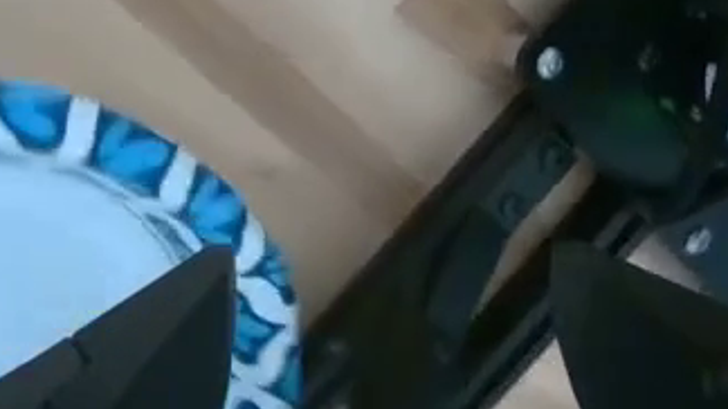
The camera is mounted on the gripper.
Operator: So which is further, the point at (x=587, y=349) or the point at (x=708, y=86)? Tell me briefly.
Robot: The point at (x=708, y=86) is farther.
Operator: Of the point at (x=37, y=331) and the point at (x=625, y=371), which is a longer way from the camera? Tell me briefly.
Robot: My answer is the point at (x=37, y=331).
Operator: What's the straight distance from the point at (x=587, y=349) over to the point at (x=625, y=371)? Tell me briefly.
Robot: I'd say 9 mm.
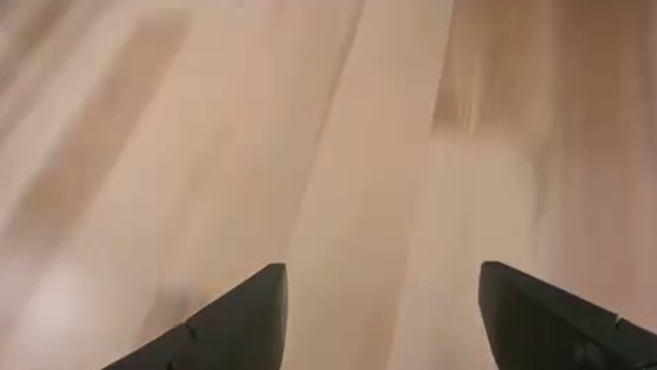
Operator: So which is further, the point at (x=265, y=313) or the point at (x=148, y=234)? Tell me briefly.
Robot: The point at (x=148, y=234) is farther.
Operator: What's the straight distance from the point at (x=148, y=234) over to the point at (x=215, y=283)? Tell me briefly.
Robot: I'd say 41 mm.
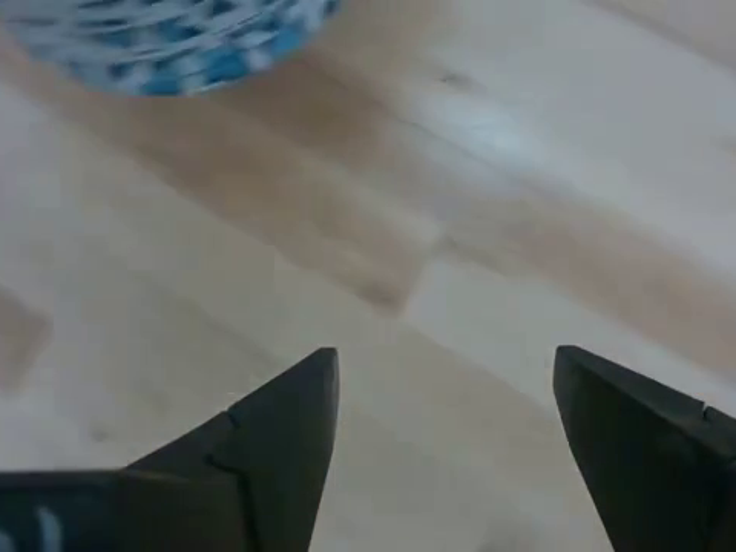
Operator: So which is further, the point at (x=235, y=149) or the point at (x=678, y=221)? Tell me briefly.
Robot: The point at (x=235, y=149) is farther.
Operator: What's the straight distance from the point at (x=678, y=221) over to the point at (x=72, y=462)? Tell me briefly.
Robot: I'd say 289 mm.
